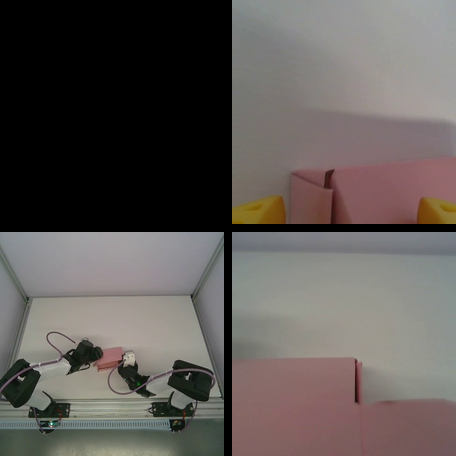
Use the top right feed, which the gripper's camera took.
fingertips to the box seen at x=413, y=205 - 0.028 m
